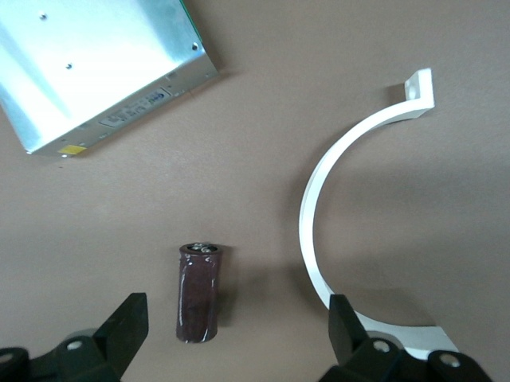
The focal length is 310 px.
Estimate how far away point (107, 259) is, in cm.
23.3
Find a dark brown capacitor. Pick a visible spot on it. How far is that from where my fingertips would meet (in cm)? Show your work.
Where the fingertips would meet: pixel (238, 311), depth ≈ 16.4 cm
Dark brown capacitor: pixel (201, 258), depth ≈ 20.1 cm
Forward = object depth − fingertip depth = 20.1 − 16.4 = 3.7 cm
Right of the fingertips ≈ -2.6 cm
Down from the fingertips ≈ -2.1 cm
Total distance = √(forward² + right² + down²) = √(3.7² + (-2.6)² + (-2.1)²) = 5.0 cm
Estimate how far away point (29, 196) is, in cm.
23.4
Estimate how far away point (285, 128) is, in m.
0.218
